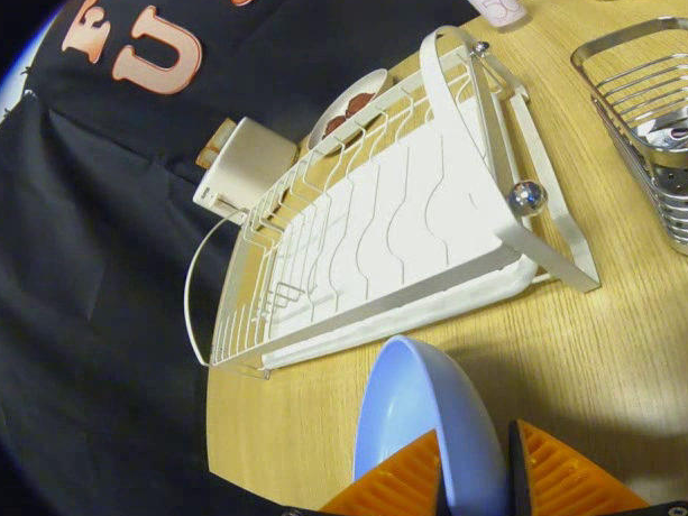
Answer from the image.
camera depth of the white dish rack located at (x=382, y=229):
34 cm
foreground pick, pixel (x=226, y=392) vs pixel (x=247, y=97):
pixel (x=226, y=392)
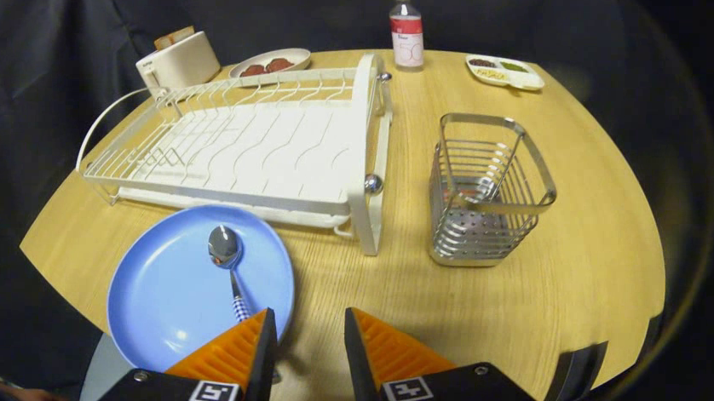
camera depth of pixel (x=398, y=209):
26 cm
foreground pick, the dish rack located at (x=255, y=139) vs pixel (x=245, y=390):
pixel (x=245, y=390)
